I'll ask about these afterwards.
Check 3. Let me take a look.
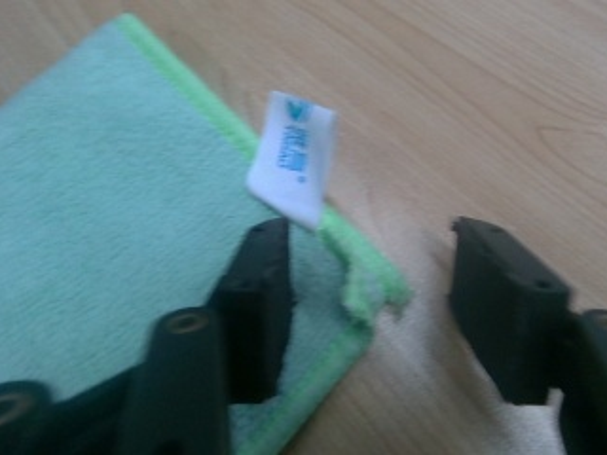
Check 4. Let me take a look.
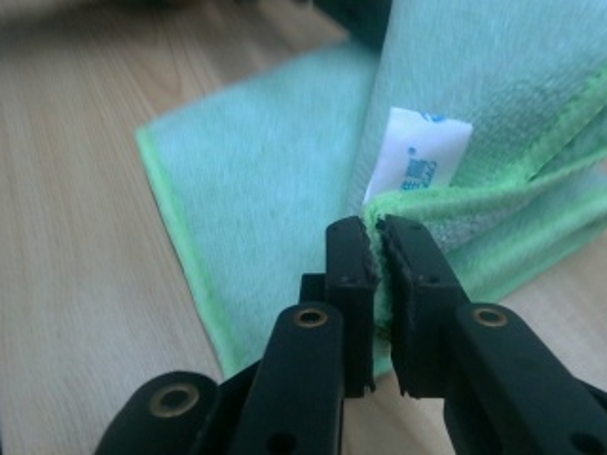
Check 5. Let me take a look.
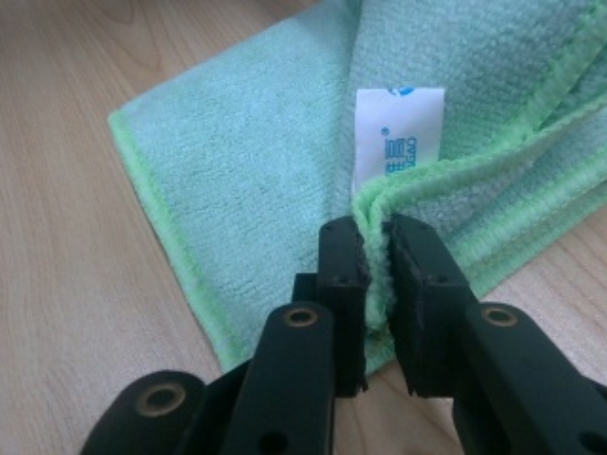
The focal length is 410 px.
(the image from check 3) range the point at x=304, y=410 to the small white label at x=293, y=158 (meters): 0.056
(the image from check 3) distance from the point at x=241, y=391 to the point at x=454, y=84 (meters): 0.112
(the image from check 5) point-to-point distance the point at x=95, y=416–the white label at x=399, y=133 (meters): 0.113
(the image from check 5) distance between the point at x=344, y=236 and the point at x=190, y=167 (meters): 0.081
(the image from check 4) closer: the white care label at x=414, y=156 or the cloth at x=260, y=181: white care label
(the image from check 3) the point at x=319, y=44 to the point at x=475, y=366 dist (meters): 0.112
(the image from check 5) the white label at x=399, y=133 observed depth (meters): 0.101
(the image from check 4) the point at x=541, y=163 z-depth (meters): 0.099
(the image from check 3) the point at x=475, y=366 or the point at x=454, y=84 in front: point at x=475, y=366
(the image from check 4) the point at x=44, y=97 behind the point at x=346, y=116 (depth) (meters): 0.052
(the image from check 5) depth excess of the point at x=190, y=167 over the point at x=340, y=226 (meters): 0.056
